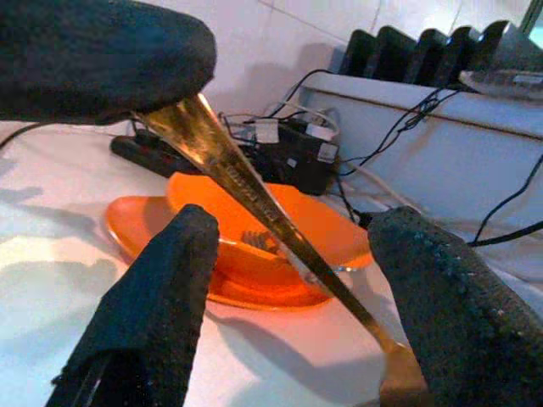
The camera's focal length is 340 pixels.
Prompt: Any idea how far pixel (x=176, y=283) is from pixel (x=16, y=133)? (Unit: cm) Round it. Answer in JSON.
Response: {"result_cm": 52}

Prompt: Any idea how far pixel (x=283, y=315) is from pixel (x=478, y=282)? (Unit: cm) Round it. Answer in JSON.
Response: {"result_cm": 22}

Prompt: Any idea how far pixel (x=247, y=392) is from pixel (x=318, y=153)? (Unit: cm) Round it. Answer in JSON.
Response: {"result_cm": 48}

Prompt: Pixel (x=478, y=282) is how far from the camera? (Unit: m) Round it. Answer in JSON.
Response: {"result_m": 0.06}

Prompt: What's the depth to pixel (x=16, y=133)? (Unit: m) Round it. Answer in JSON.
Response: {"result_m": 0.46}

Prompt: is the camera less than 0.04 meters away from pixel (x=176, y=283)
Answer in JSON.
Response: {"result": false}

